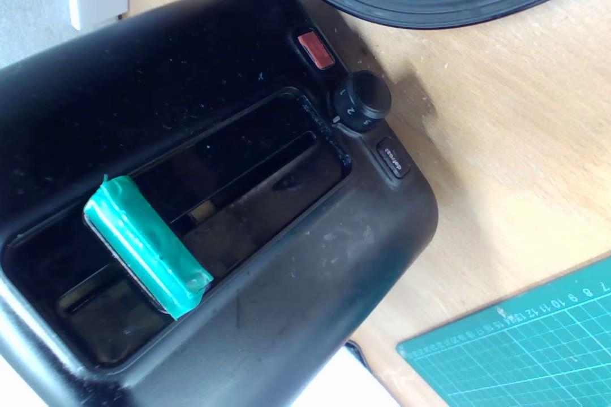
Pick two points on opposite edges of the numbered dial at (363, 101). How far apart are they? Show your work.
Actual span ≈ 3.1 cm
Opposite edges: (341, 84), (384, 118)
Apparent span = √((384 − 341)² + (118 − 84)²) = 55 px
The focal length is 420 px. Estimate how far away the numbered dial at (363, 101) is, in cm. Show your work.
Distance = focal length × actual span / apparent span = 420 × 3.1 / 55 = 23.7 cm
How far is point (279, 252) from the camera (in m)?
0.20
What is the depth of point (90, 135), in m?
0.18
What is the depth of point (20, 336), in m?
0.15
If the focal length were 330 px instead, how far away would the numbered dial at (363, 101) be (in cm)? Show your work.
Distance = focal length × actual span / apparent span = 330 × 3.1 / 55 = 18.6 cm
